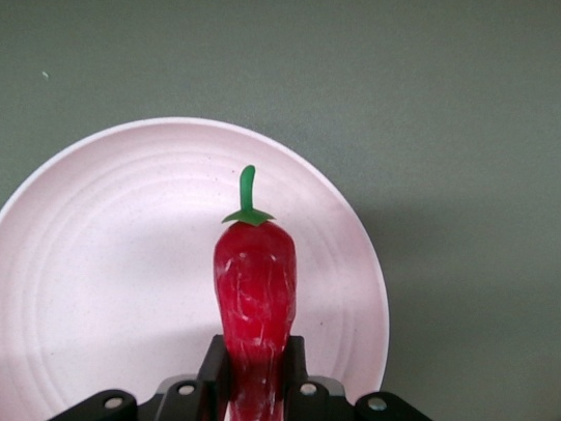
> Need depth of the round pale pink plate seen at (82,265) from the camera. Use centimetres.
20.6 cm.
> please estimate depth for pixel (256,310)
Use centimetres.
14.3 cm.
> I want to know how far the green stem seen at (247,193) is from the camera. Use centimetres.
16.8 cm.
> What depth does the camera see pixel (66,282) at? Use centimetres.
20.5 cm.
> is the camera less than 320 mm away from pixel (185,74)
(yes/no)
Yes.
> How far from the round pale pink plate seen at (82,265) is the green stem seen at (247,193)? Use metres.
0.102 m.
